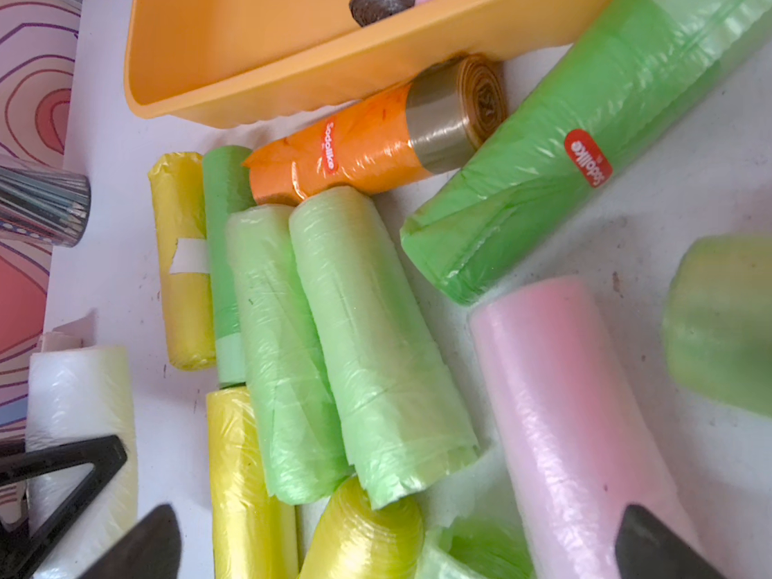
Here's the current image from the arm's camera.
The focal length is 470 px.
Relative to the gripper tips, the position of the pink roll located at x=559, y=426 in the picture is higher.
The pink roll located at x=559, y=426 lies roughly 8 centimetres from the fingertips.
